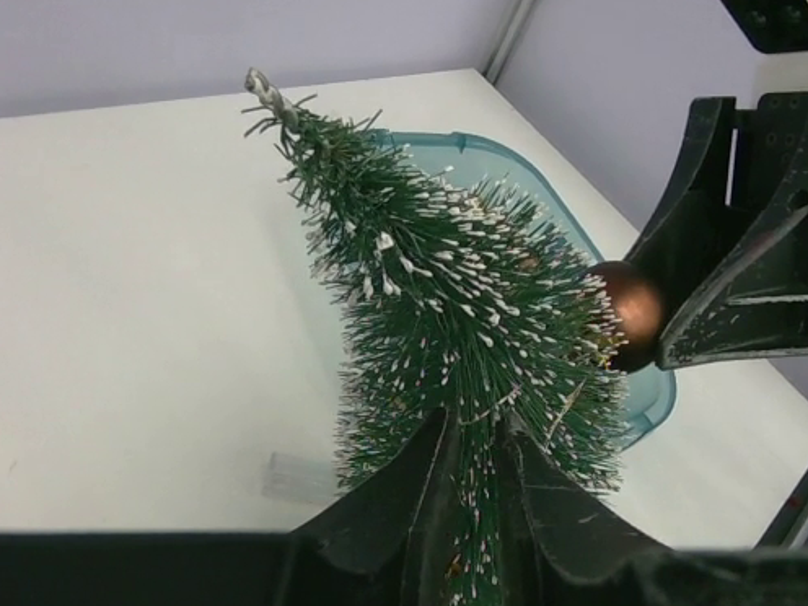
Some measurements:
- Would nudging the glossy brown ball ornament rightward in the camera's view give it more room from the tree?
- Yes.
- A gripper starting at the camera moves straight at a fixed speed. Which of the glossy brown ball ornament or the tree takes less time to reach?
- The tree.
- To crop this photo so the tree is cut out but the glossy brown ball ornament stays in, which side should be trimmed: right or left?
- Left.
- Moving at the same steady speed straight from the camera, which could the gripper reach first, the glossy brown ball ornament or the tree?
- The tree.
